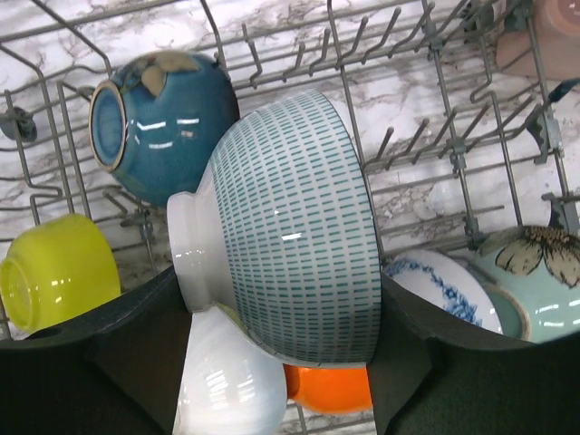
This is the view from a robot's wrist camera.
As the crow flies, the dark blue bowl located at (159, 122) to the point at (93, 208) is 20.9 cm.
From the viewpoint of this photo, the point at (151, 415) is 9.7 cm away.
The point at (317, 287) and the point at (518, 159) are 36.1 cm apart.
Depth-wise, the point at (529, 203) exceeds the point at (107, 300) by 9.4 cm.
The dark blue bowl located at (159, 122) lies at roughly 22.4 cm from the camera.
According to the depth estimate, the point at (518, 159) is 36.6 cm from the camera.
